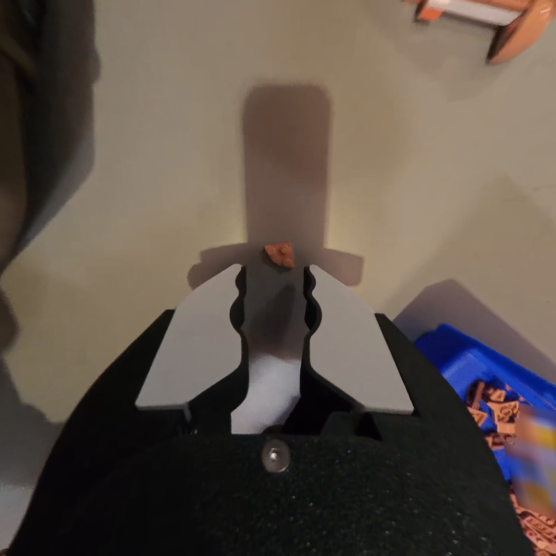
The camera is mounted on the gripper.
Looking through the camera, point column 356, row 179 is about 14.4 cm away.
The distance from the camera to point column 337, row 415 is 6.0 cm.
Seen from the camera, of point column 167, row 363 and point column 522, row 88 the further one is point column 522, row 88.
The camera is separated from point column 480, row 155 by 13.8 cm.
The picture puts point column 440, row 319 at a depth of 16.3 cm.
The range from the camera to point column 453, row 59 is 12.7 cm.
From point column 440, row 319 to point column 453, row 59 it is 14.3 cm.
